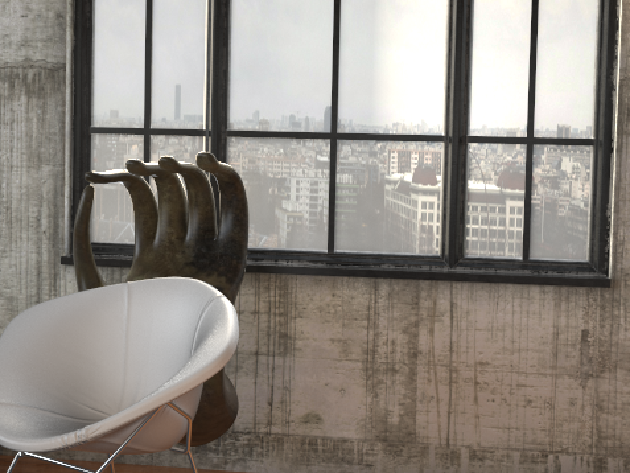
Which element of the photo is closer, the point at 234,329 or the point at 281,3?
the point at 234,329

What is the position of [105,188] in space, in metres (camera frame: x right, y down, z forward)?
(-1.00, -0.23, 5.57)

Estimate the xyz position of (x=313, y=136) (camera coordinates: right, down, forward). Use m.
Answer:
(-0.01, -0.46, 5.39)

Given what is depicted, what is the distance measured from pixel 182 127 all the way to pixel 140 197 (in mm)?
599

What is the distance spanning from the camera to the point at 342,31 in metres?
5.35

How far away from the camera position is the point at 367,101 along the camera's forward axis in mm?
5354

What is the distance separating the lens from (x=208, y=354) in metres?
3.71

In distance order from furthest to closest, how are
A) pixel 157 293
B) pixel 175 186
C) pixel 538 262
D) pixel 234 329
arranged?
1. pixel 538 262
2. pixel 175 186
3. pixel 157 293
4. pixel 234 329

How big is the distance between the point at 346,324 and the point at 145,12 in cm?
173

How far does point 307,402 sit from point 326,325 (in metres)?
0.37

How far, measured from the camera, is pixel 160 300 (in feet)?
14.0

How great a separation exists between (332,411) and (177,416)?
1.60 m

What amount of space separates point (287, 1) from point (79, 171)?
1.26 meters

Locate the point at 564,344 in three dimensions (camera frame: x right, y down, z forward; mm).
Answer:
(1105, 476, 5194)

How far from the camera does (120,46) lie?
217 inches

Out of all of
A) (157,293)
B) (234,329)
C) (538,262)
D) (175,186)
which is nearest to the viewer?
(234,329)

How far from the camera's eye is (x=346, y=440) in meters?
5.38

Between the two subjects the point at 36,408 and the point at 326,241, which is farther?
the point at 326,241

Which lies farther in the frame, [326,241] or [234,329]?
[326,241]

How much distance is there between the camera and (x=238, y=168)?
5467mm

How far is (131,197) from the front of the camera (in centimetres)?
505

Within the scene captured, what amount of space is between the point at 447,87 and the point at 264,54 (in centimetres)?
86

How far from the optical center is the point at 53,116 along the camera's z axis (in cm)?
548
